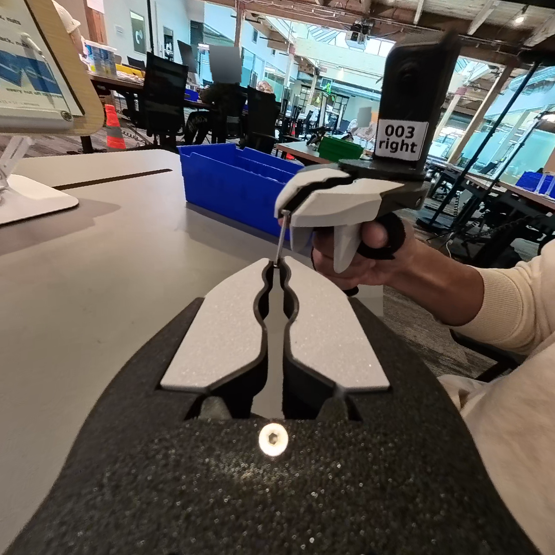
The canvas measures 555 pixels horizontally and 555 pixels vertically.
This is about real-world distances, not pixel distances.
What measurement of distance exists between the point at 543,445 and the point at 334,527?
300mm

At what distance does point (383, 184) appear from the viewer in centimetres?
15.4

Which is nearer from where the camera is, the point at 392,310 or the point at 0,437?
the point at 0,437

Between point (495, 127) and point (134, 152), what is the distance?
4.004m

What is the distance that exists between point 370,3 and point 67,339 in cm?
775.6

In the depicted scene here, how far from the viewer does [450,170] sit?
3.771m

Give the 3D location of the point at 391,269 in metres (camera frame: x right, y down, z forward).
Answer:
(0.122, -0.009, 0.250)

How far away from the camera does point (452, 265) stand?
0.298m

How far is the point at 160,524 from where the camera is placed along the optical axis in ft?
0.127

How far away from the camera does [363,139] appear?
228.3cm

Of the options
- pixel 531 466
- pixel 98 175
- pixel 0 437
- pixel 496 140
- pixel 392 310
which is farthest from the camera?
pixel 496 140

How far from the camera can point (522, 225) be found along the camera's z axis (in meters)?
2.141

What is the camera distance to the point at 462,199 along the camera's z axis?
154.89 inches

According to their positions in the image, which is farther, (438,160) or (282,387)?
(438,160)

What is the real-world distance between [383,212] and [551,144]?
5.059m

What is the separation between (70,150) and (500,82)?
7.693 m

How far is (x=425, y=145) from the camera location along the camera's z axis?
0.627ft

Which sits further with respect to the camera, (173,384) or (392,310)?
(392,310)

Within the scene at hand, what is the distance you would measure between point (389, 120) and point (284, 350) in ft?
0.698

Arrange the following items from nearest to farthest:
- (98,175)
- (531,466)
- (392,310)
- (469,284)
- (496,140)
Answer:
(531,466) → (469,284) → (98,175) → (392,310) → (496,140)

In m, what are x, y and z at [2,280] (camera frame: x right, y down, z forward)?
(-0.282, 0.003, 0.239)

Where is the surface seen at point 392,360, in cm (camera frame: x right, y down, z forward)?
(3.4, 2.5, 7.0)

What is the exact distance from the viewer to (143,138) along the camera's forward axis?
10.822 feet
